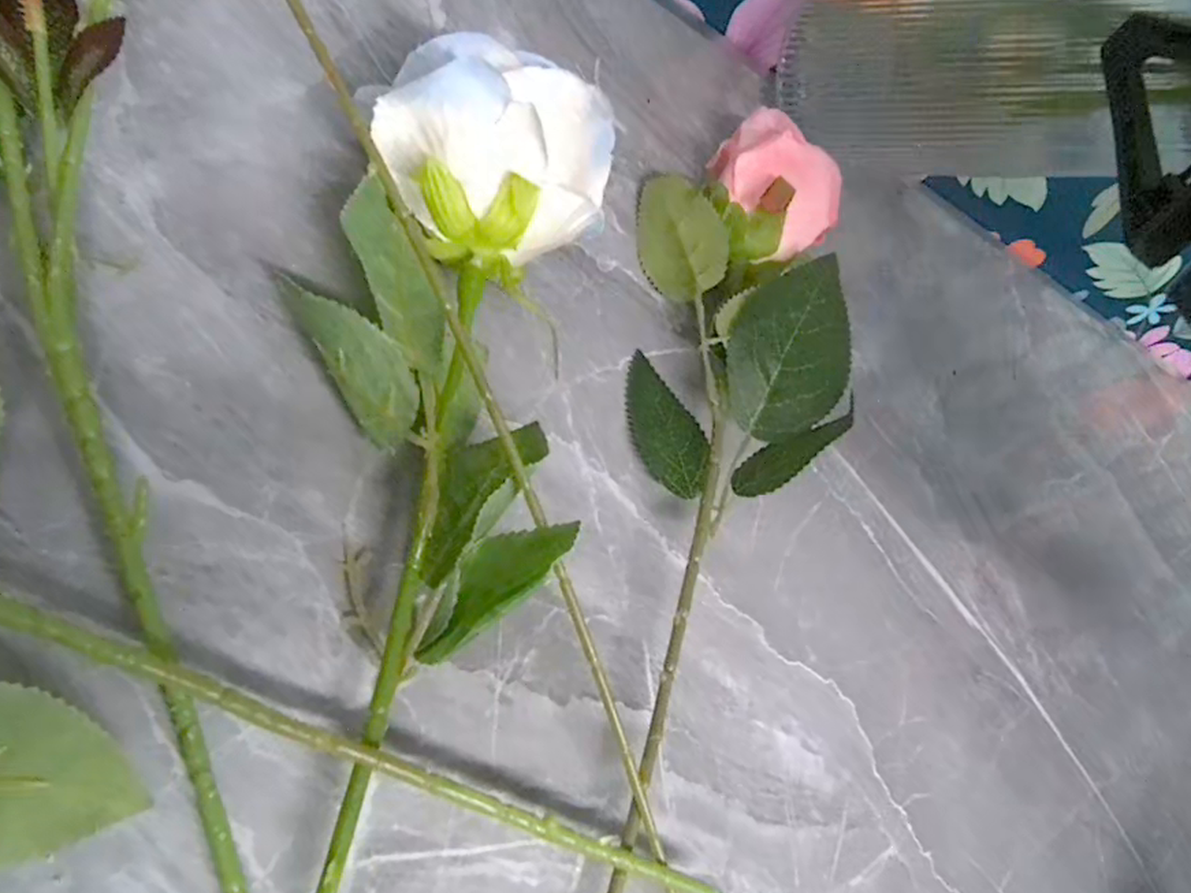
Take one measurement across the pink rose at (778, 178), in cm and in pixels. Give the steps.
Actual size ≈ 5.3 cm
Endpoints: (740, 127), (823, 237)
Size in the image = √((823 - 740)² + (237 - 127)²) = 138 px
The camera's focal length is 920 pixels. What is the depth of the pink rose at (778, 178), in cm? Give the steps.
Distance from the camera = focal length × actual size / size in the image = 920 × 5.3 / 138 = 35.3 cm
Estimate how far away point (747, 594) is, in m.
0.34
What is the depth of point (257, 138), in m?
0.27
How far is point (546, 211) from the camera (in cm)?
27.5
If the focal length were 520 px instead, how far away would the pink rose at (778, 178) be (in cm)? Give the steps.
Distance from the camera = focal length × actual size / size in the image = 520 × 5.3 / 138 = 20.0 cm
